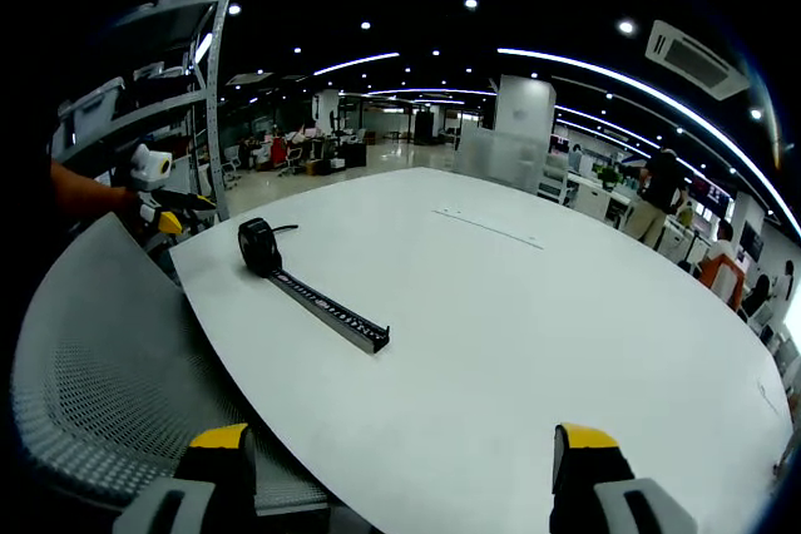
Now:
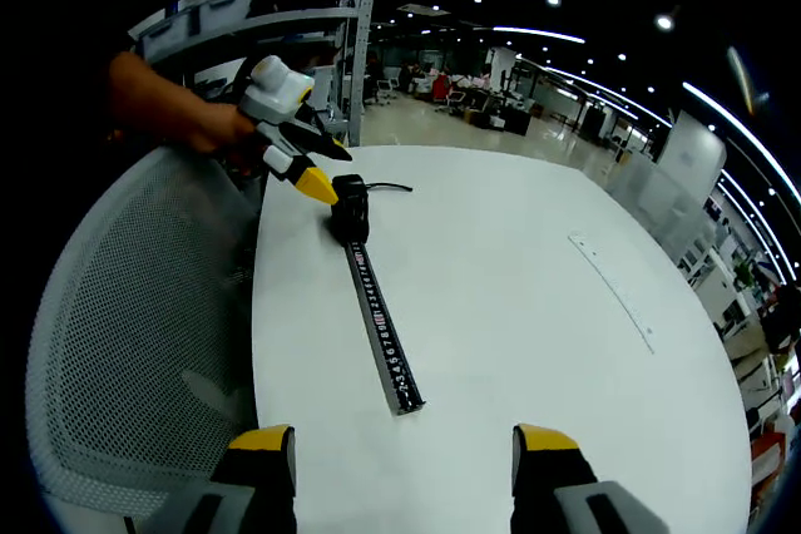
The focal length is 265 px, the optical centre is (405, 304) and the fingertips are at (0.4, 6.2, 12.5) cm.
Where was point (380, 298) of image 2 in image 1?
[314, 292]
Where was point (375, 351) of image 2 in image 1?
[329, 322]
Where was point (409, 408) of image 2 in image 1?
[381, 342]
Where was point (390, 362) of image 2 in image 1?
[346, 322]
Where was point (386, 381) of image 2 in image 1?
[350, 335]
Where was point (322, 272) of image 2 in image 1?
[258, 298]
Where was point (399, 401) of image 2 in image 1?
[370, 341]
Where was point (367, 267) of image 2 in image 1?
[293, 280]
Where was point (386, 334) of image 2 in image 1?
[332, 308]
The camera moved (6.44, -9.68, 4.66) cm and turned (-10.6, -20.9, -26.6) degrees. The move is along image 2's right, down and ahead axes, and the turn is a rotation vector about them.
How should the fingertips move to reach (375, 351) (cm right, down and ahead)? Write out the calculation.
Match in image 1: (329, 322)
Lens distortion: small
With the camera's turn undone = (329, 322) rotated by (10.6, 20.9, 26.6) degrees = (436, 261)
Disparity in y = 261 − 351 = -90 px
Pixels from centre = 261 − 304 = -43 px
Depth = (focal length × move down − pixels from centre × move ahead) ÷ disparity = (265 × (-9.68) − (-43) × 4.66) ÷ (-90) = (-2565.2 − (-200.38)) ÷ (-90) = -2364.82 ÷ (-90) = 26.3 cm
Right of the camera = (x − centre x) × depth ÷ focal length = (375 − 405) × 26.3 ÷ 265 = -3.0 cm
Down from the camera = (y − centre y) × depth ÷ focal length = (351 − 304) × 26.3 ÷ 265 = 4.7 cm
From the fingertips = (right, down, depth) − fingertips = (-3.0, 4.7, 26.3) − (0.4, 6.2, 12.5) = (-3.4, -1.5, 13.8) cm
Between the fingers? no
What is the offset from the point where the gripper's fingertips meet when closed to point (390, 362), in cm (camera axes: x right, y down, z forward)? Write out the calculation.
Match in image 1: (346, 322)
Lens distortion: small
With the camera's turn undone = (346, 322) rotated by (10.6, 20.9, 26.6) degrees = (450, 268)
Disparity in y = 268 − 362 = -94 px
Pixels from centre = 268 − 304 = -36 px
Depth = (focal length × move down − pixels from centre × move ahead) ÷ disparity = (265 × (-9.68) − (-36) × 4.66) ÷ (-94) = (-2565.2 − (-167.76)) ÷ (-94) = -2397.44 ÷ (-94) = 25.5 cm
Right of the camera = (x − centre x) × depth ÷ focal length = (390 − 405) × 25.5 ÷ 265 = -1.4 cm
Down from the camera = (y − centre y) × depth ÷ focal length = (362 − 304) × 25.5 ÷ 265 = 5.6 cm
From the fingertips = (right, down, depth) − fingertips = (-1.4, 5.6, 25.5) − (0.4, 6.2, 12.5) = (-1.8, -0.6, 13.0) cm
Between the fingers? no
